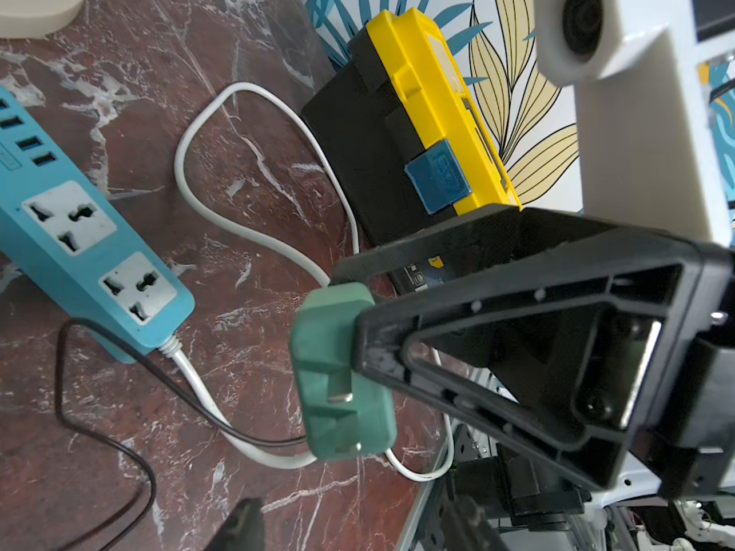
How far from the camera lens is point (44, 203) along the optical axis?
0.20 metres

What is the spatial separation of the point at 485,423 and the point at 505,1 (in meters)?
0.68

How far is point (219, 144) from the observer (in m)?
0.38

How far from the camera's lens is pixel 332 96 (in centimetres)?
49.2

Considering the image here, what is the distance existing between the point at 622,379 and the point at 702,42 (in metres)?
0.08

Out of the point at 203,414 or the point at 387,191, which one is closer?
the point at 203,414

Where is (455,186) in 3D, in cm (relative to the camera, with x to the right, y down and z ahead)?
(10.2, -9.7, 46.2)

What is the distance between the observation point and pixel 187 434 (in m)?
0.25

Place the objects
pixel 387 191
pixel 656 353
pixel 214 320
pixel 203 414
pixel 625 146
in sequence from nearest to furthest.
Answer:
pixel 656 353
pixel 625 146
pixel 203 414
pixel 214 320
pixel 387 191

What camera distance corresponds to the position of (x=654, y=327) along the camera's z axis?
0.09 metres

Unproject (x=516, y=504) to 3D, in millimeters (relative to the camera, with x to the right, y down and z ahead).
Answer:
(154, 225, 396)

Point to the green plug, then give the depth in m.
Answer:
(340, 382), 0.105 m

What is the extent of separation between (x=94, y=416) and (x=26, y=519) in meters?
0.05

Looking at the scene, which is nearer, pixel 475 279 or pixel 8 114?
pixel 475 279

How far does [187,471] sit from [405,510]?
0.25 metres

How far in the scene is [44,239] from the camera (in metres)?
0.20

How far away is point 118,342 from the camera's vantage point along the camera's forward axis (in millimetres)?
215

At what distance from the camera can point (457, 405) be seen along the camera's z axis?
10.6cm
